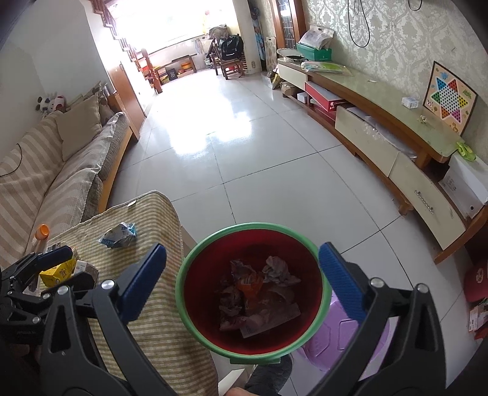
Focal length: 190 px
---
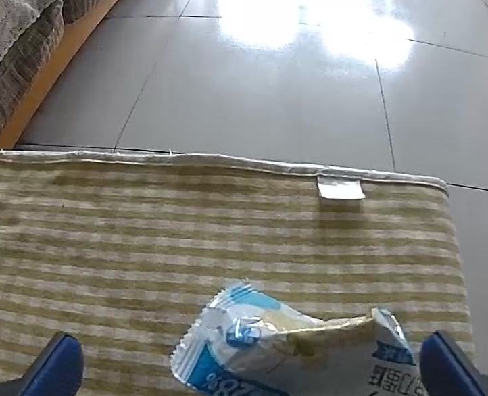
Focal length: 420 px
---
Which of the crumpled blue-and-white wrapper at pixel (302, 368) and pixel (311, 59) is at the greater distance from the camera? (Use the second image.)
pixel (311, 59)

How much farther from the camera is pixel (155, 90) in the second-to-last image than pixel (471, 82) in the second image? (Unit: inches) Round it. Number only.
72

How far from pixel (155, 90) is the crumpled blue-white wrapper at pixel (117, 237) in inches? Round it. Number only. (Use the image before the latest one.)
138

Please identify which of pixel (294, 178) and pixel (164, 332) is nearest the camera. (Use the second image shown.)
pixel (164, 332)

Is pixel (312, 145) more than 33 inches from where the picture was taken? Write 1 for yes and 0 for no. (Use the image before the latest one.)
1

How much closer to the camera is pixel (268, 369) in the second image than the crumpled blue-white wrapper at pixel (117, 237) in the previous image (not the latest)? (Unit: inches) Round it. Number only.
7

